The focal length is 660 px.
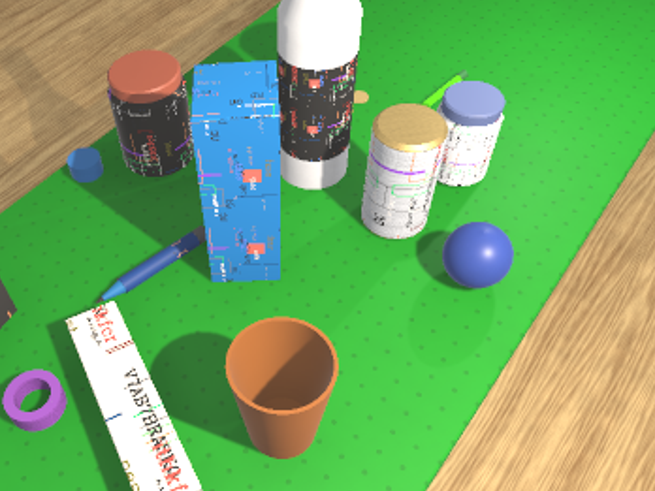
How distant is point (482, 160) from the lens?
71.5 cm

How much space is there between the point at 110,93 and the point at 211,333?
0.276 meters

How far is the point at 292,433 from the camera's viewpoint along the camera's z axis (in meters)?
0.478

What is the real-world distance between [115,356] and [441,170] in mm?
389

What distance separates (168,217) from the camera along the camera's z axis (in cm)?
69.4

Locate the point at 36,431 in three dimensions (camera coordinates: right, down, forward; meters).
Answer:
(-0.245, 0.157, 0.526)

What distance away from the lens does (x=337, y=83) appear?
63.5 centimetres

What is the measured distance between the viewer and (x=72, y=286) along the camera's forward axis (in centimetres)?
62.7

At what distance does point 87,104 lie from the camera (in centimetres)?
196.0

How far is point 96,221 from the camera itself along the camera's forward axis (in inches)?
26.99

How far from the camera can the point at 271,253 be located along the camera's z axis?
0.614 meters

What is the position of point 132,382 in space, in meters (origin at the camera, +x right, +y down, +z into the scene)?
(-0.159, 0.112, 0.521)

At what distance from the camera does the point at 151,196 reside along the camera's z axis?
713 mm

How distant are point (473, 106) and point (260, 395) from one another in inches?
13.74

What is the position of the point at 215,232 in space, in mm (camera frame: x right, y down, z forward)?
(-101, -12, 586)
